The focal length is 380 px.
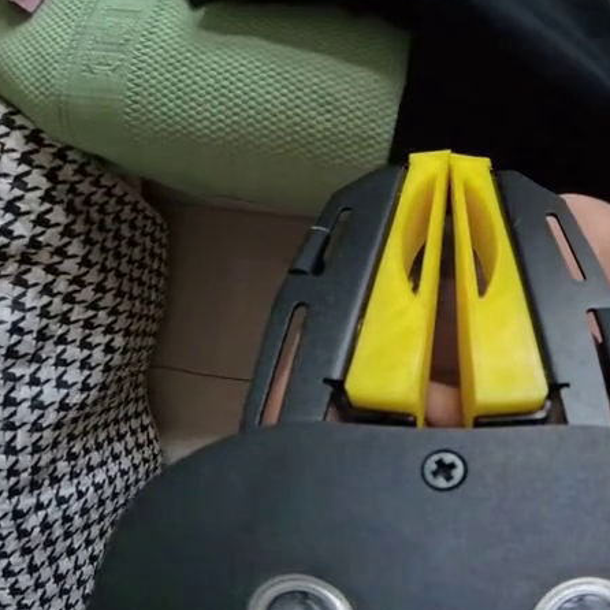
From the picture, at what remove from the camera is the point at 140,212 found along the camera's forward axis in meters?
0.70

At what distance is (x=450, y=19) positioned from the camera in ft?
0.92

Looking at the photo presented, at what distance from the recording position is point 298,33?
1.135ft

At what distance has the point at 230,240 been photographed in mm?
916

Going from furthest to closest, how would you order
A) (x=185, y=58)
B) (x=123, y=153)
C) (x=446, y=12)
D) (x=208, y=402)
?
1. (x=208, y=402)
2. (x=123, y=153)
3. (x=185, y=58)
4. (x=446, y=12)

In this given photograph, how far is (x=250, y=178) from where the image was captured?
419 mm

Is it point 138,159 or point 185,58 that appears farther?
point 138,159

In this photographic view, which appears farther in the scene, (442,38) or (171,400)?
(171,400)

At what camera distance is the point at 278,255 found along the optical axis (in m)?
0.91

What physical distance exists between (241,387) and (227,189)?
56.7cm

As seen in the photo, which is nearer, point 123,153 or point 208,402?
point 123,153

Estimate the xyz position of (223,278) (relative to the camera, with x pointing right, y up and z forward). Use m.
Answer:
(-0.189, 0.055, 0.916)

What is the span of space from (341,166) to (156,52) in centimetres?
24.2

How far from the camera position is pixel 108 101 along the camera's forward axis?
0.37m

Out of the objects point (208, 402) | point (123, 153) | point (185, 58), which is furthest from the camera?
point (208, 402)

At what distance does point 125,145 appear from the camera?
405 mm

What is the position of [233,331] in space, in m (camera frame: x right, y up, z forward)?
(-0.165, -0.064, 0.916)

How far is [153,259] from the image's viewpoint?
77.4cm

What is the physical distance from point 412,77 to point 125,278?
55.7 cm

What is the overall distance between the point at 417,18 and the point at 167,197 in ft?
2.41

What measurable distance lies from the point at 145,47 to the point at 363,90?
0.25 meters

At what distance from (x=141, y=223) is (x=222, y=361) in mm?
358

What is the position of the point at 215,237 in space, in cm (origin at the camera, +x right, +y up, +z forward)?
(-21.5, 14.8, 91.9)
